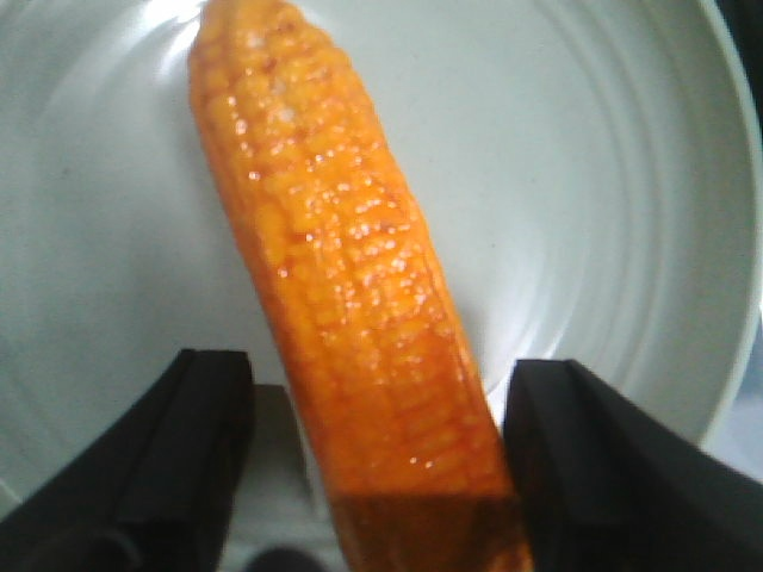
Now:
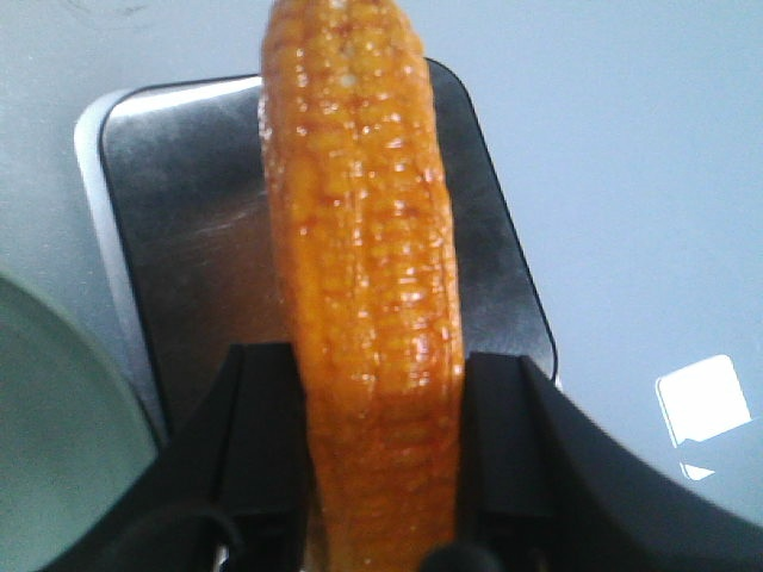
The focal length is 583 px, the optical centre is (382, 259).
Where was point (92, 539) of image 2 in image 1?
on the gripper
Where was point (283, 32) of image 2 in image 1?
moved
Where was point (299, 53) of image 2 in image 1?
moved
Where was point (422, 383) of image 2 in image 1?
moved
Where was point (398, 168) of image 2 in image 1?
moved
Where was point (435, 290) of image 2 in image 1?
moved
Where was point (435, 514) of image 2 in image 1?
moved
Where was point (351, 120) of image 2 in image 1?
moved
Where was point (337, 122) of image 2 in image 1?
moved
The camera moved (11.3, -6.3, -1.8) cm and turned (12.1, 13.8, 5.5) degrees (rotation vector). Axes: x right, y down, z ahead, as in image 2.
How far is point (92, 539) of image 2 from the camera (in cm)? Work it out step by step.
Match in image 1: it moves with the camera, so can't triangulate
Estimated depth ≈ 6.8 cm
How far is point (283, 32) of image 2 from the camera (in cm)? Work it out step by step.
Match in image 1: it moved, so can't triangulate
Estimated depth ≈ 10.4 cm
